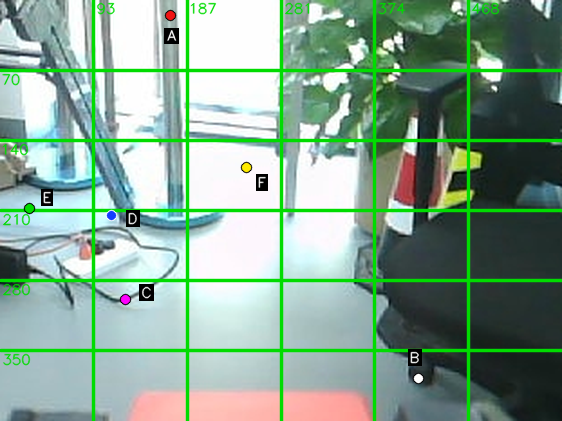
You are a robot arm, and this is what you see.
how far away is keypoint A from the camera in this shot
2.37 metres

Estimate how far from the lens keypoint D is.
2.59 metres

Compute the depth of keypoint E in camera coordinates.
2.61 metres

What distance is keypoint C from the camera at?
2.15 metres

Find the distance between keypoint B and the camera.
1.89 metres

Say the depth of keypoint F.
2.99 metres

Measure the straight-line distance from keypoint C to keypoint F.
0.95 metres

